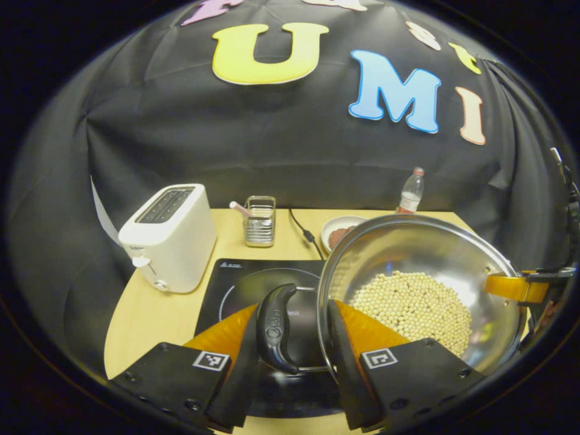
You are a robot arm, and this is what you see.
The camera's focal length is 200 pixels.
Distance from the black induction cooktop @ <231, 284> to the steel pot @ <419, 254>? about 31.3 cm
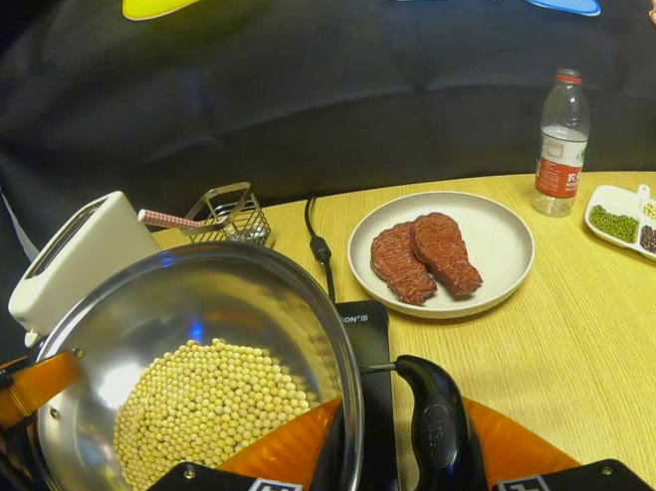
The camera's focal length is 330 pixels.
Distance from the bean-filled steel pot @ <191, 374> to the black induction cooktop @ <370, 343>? about 13.6 cm
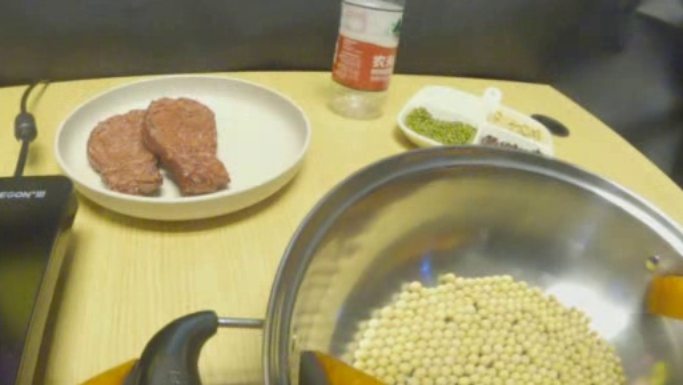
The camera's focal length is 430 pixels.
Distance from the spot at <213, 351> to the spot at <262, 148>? about 20.8 cm
